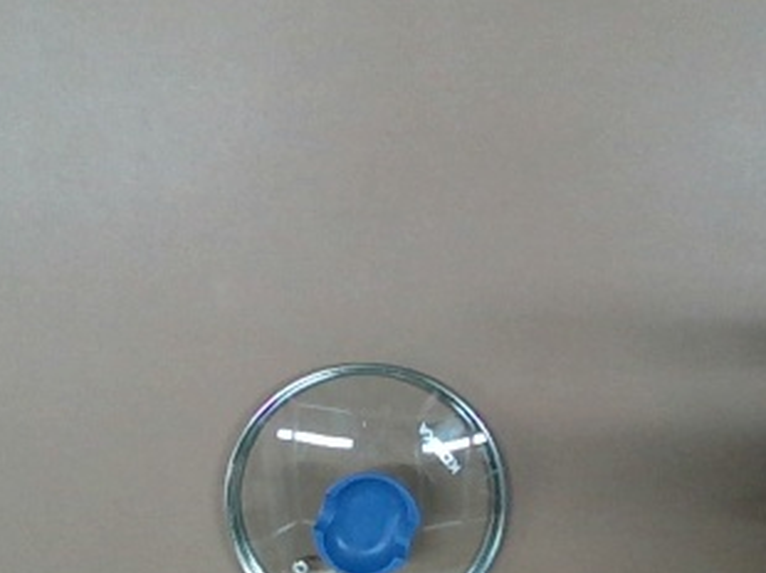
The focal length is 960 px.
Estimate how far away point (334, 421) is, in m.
0.584
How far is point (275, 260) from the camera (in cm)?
57.5
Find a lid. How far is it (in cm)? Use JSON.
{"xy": [366, 480], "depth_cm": 53.3}
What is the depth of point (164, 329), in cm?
57.8
